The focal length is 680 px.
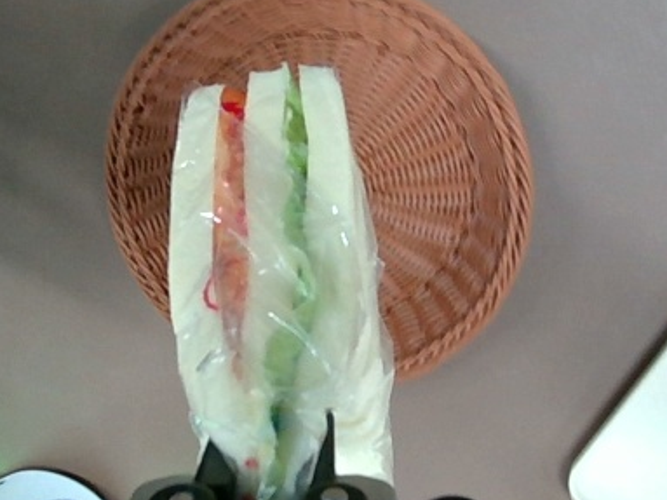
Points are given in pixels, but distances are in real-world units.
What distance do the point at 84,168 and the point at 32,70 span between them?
82 millimetres

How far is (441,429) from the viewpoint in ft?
1.864

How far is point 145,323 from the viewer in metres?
0.581

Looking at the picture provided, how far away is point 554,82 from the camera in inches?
17.71

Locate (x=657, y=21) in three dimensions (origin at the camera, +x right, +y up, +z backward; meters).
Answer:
(0.210, 0.148, -0.425)

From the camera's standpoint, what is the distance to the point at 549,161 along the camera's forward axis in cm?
47.0

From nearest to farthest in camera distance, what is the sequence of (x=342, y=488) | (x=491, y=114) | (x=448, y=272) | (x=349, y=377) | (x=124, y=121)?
(x=342, y=488) → (x=349, y=377) → (x=491, y=114) → (x=124, y=121) → (x=448, y=272)

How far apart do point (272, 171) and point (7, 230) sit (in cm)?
49.8

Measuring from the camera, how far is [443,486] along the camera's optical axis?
0.589 metres

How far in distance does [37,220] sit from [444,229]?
334 mm

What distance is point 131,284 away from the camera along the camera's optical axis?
569 mm

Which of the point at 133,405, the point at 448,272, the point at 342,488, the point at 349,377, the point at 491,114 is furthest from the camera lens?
the point at 133,405

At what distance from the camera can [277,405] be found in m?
0.136

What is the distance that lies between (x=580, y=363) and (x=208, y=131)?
447 millimetres

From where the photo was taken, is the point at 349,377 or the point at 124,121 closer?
the point at 349,377

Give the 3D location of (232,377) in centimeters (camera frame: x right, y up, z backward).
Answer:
(-2.0, -2.5, -13.6)

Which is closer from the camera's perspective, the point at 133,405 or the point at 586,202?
the point at 586,202

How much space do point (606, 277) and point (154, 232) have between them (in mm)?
336

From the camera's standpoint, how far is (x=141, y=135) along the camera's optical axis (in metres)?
0.471

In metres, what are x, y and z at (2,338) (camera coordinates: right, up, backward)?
(-0.296, -0.079, -0.614)

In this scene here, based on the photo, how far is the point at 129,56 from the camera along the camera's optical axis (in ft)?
1.629

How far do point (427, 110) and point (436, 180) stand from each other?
5.0 cm

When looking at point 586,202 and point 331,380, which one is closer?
point 331,380
